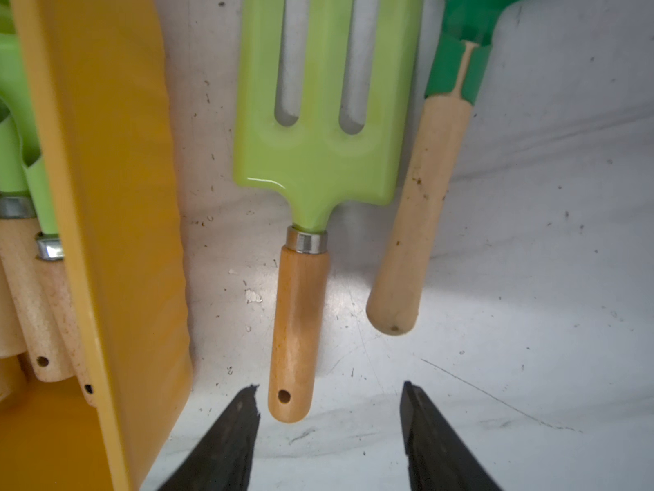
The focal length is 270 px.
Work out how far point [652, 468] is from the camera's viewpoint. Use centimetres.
In camera coordinates, point [652, 468] has a depth of 15.0 centimetres.
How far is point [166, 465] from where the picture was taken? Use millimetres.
The range from the camera to point [166, 465] is 184 millimetres.
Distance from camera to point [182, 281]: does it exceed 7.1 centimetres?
yes
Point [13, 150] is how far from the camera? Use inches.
Seen from the camera, point [13, 150] lies at a depth of 4.4 inches.
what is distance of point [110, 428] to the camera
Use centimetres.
In camera coordinates, point [110, 428] has a depth of 9.0 centimetres.
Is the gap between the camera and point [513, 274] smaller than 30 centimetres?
yes
